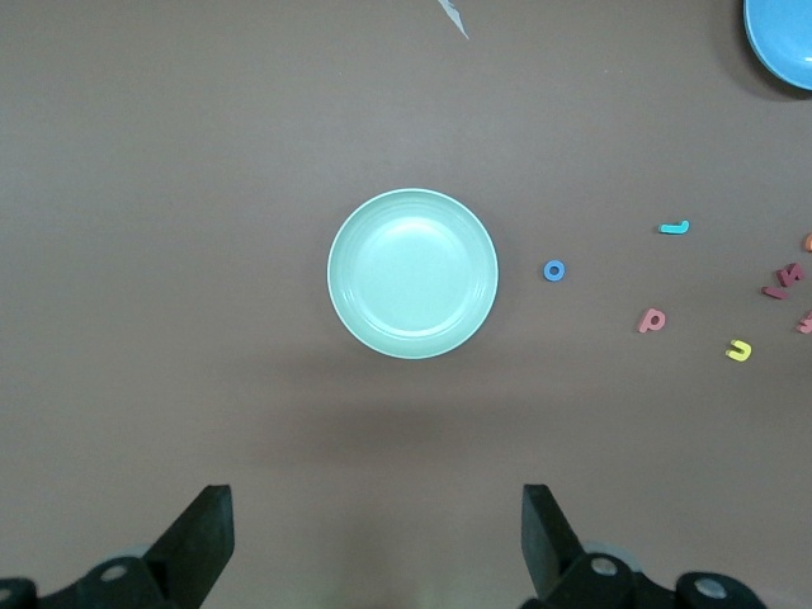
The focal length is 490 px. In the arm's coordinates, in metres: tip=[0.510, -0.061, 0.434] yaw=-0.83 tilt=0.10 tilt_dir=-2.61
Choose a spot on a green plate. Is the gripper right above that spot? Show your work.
Green plate: at (412, 269)
Spot straight below the gripper: (408, 295)
Error right in the image ~ 0.006 m
Error up in the image ~ 0.031 m
Image right, in the arm's axes = (cos(yaw), sin(yaw)) = (cos(-0.83), sin(-0.83)) = (0.675, -0.738)
Image up, in the arm's axes = (-sin(yaw), cos(yaw)) = (0.738, 0.675)
Move = error right * image right + error up * image up = 0.006 * (0.675, -0.738) + 0.031 * (0.738, 0.675) = (0.027, 0.016) m
Target = tip + move = (0.510, -0.061) + (0.027, 0.016) = (0.537, -0.045) m
Length of the move = sqrt(0.027**2 + 0.016**2) = 0.031 m
Lined up (within 0.02 m)? 0.031 >= 0.02, so no
